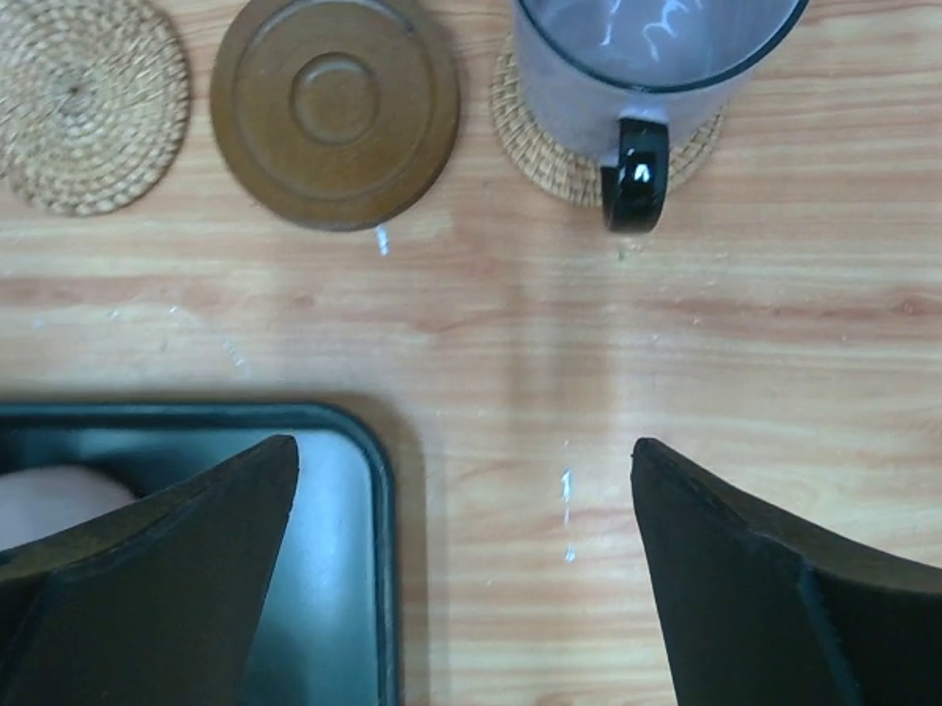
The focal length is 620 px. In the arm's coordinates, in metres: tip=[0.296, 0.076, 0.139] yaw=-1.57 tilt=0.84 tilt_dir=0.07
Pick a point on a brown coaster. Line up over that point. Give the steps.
Brown coaster: at (89, 74)
Going straight down, the gripper lands at: (494, 409)
Error right in the picture ≈ -0.184 m
Error up in the picture ≈ 0.150 m
Picture right, in the arm's axes = (cos(yaw), sin(yaw)) = (cos(-1.57), sin(-1.57)) = (0.001, -1.000)
Picture up, in the arm's axes = (-sin(yaw), cos(yaw)) = (1.000, 0.001)
Move = error right × picture right + error up × picture up = -0.184 × (0.001, -1.000) + 0.150 × (1.000, 0.001) = (0.150, 0.184) m
New position = tip + move = (0.296, 0.076) + (0.150, 0.184) = (0.446, 0.260) m
Distance to move = √(0.150² + 0.184²) = 0.237 m
Lined up before moving (within 0.02 m)? 0.237 ≥ 0.02, so no
